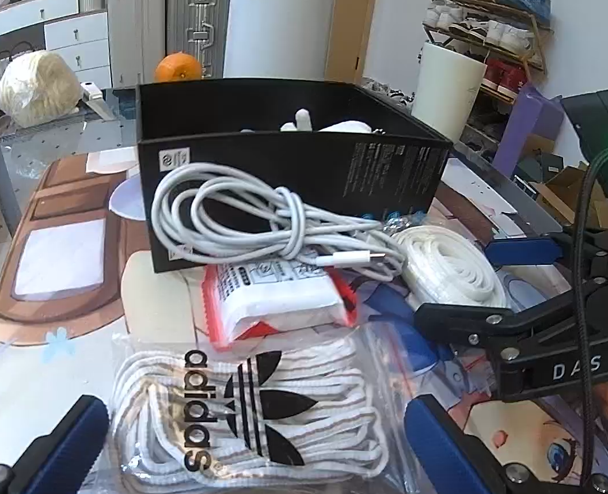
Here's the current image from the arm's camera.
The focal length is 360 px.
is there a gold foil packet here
no
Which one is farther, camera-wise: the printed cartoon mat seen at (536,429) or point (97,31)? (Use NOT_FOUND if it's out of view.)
point (97,31)
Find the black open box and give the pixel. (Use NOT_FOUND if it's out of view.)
(294,165)
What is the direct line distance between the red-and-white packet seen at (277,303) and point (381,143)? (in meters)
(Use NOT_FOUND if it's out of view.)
0.102 meters
